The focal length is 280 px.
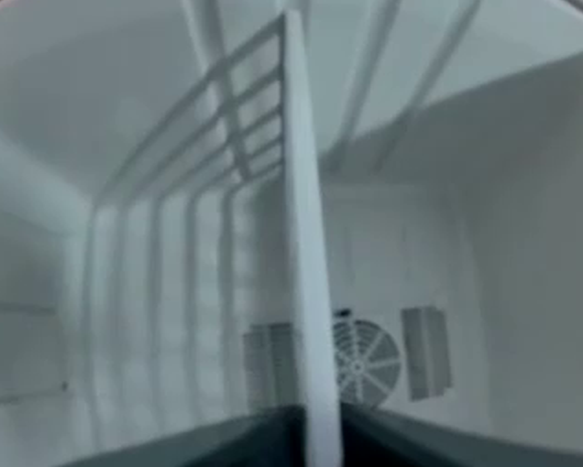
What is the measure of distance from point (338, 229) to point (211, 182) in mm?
119

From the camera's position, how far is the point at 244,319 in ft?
0.729

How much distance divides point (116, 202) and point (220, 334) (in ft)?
0.524

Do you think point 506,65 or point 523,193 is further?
point 523,193

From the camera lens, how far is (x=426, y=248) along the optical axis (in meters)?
0.243

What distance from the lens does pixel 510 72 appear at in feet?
0.421

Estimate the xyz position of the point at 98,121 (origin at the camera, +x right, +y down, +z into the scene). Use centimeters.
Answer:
(-12.2, -7.3, 15.4)

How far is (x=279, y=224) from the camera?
9.66 inches

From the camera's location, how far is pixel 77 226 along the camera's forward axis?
0.218 meters

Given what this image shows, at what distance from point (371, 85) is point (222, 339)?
0.704 feet

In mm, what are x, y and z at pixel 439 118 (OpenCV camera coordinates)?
(101, -83, 173)

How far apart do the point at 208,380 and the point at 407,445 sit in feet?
0.627

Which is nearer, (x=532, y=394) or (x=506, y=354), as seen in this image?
(x=532, y=394)

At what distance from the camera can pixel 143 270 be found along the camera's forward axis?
232 mm

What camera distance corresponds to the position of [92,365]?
20.0cm

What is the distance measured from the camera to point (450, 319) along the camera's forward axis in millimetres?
225

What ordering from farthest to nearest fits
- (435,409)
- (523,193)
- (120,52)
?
(435,409) → (523,193) → (120,52)
